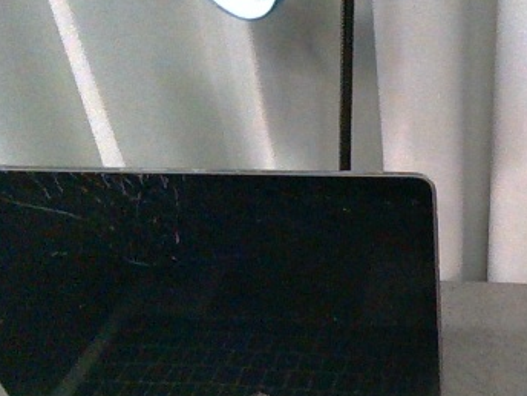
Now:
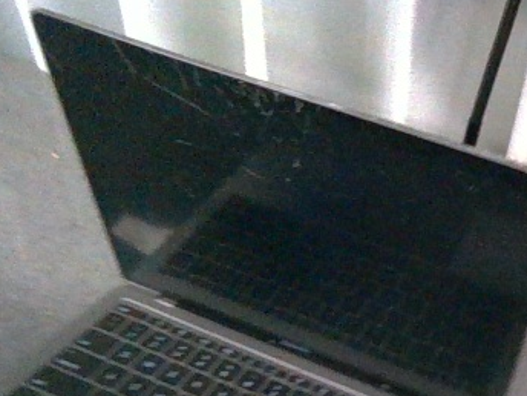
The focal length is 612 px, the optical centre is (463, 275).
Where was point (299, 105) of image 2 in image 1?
[164, 180]
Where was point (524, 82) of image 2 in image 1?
[381, 136]
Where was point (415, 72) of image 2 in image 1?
[280, 155]
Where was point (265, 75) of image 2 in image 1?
hidden
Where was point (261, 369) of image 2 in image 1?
out of view
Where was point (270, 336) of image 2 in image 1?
out of view
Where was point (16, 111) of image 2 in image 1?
out of view
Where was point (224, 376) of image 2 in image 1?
out of view
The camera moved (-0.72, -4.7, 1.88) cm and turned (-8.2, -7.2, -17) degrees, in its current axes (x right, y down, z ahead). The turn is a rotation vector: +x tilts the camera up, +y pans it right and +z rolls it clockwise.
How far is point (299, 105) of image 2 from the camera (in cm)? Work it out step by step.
Same point in image 1: (164, 180)
Lens distortion: small
Corrected for the turn = (164, 180) rotated by (8.2, 7.2, 17) degrees = (296, 23)
Shift in y = 23 - 105 = -82 px
Pixels from centre = 23 - 275 = -252 px
Depth = (focal length * move down - pixels from centre * move ahead) / shift = (612 * (-4.7) - (-252) * 1.88) / (-82) = (-2876.4 - (-473.76)) / (-82) = -2402.64 / (-82) = 29.3 cm
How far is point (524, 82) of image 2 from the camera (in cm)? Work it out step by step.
Same point in image 1: (381, 136)
Lens distortion: small
Corrected for the turn = (381, 136) rotated by (8.2, 7.2, 17) degrees = (515, 35)
Shift in y = 35 - 82 = -47 px
Pixels from centre = 35 - 275 = -240 px
Depth = (focal length * move down - pixels from centre * move ahead) / shift = (612 * (-4.7) - (-240) * 1.88) / (-47) = (-2876.4 - (-451.2)) / (-47) = -2425.2 / (-47) = 51.6 cm
